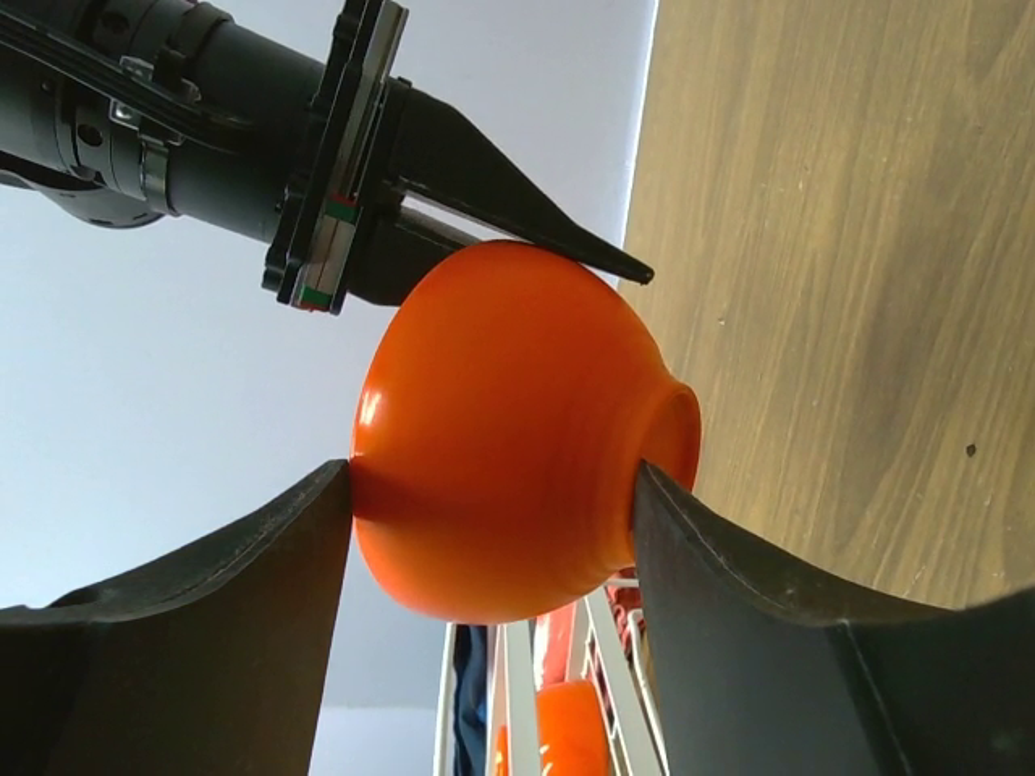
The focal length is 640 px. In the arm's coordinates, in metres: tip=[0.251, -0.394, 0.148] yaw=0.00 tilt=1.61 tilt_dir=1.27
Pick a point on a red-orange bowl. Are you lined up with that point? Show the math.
Red-orange bowl: pixel (518, 421)
Going straight down, the gripper lands at: (1007, 525)
Offset right in the picture ≈ 0.017 m (measured parallel to the ground, though from here the point appears left of the landing spot)
Offset up in the picture ≈ -0.002 m
Picture right, in the arm's axes = (cos(yaw), sin(yaw)) = (cos(0.00), sin(0.00)) = (1.000, 0.000)
Picture up, in the arm's axes = (-sin(yaw), cos(yaw)) = (0.000, 1.000)
Move = offset right × picture right + offset up × picture up = 0.017 × (1.000, 0.000) + (-0.002) × (0.000, 1.000) = (0.017, -0.002) m
Goal = tip + move = (0.251, -0.394) + (0.017, -0.002) = (0.268, -0.396) m
Length of the move = √(0.017² + (-0.002)²) = 0.017 m
Lined up (within 0.02 m)? 0.017 < 0.02, so yes
